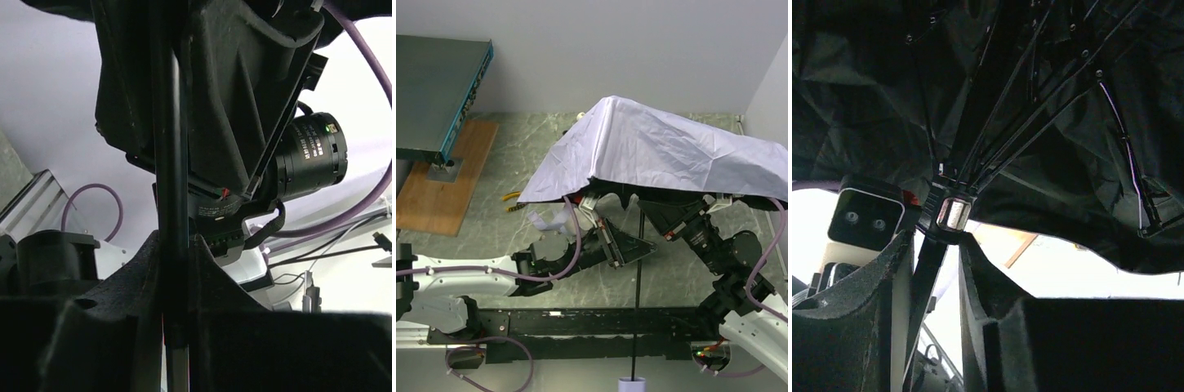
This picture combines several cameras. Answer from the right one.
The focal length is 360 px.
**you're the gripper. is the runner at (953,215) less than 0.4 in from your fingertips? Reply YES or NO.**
NO

